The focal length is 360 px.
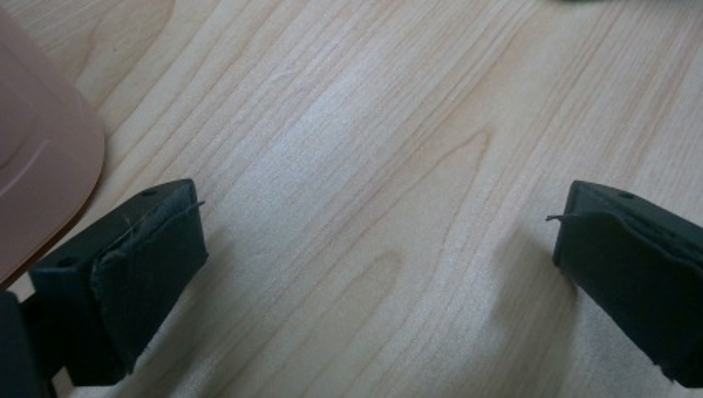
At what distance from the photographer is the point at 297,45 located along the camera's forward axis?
0.123 meters

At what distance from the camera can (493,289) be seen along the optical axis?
92 mm

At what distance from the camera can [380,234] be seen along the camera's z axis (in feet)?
0.319

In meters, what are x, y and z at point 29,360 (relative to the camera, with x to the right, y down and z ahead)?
(-0.041, 0.021, 0.046)

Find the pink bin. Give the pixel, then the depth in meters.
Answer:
(40, 156), 0.080 meters

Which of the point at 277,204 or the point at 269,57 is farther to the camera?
the point at 269,57

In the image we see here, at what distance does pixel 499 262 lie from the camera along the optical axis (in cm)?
9.5

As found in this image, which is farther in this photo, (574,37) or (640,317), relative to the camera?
(574,37)

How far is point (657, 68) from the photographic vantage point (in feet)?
0.396

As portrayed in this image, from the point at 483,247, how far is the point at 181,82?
106mm

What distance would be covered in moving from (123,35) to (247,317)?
0.108 m

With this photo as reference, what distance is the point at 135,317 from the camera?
0.201 ft

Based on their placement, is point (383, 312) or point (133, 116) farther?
point (133, 116)

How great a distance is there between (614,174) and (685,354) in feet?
0.206

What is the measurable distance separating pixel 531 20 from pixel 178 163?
13.0cm

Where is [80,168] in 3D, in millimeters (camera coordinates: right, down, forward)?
(-70, -8, 93)

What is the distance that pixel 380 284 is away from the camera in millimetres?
92

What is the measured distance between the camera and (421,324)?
0.290 feet
